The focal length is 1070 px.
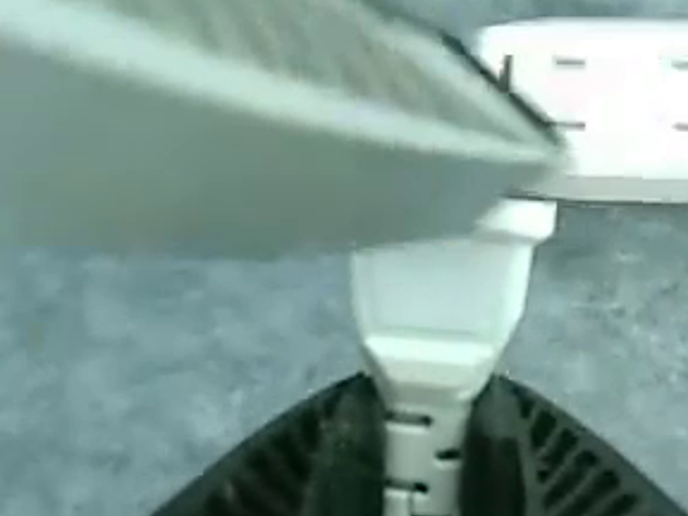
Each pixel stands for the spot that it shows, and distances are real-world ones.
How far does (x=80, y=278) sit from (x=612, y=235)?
9.5 centimetres

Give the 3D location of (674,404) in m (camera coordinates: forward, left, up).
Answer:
(0.189, -0.059, -0.027)

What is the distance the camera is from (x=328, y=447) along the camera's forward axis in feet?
0.37

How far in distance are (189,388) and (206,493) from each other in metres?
0.09

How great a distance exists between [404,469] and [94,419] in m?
0.09

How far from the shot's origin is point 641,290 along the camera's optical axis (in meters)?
0.19

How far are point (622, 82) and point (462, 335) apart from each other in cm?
9.3

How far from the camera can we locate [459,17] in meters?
0.21

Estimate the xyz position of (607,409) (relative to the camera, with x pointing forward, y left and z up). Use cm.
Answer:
(18.9, -4.7, -2.7)

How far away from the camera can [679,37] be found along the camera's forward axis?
188mm

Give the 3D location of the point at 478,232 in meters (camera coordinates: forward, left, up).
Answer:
(0.105, -0.013, 0.002)

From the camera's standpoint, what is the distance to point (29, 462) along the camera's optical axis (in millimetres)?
190

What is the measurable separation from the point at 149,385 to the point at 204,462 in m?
0.02

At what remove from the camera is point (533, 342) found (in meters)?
0.19

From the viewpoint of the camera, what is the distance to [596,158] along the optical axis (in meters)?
0.18

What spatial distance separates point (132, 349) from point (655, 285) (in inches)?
3.70

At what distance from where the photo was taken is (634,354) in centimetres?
19.1

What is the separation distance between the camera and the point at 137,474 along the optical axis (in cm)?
18.9
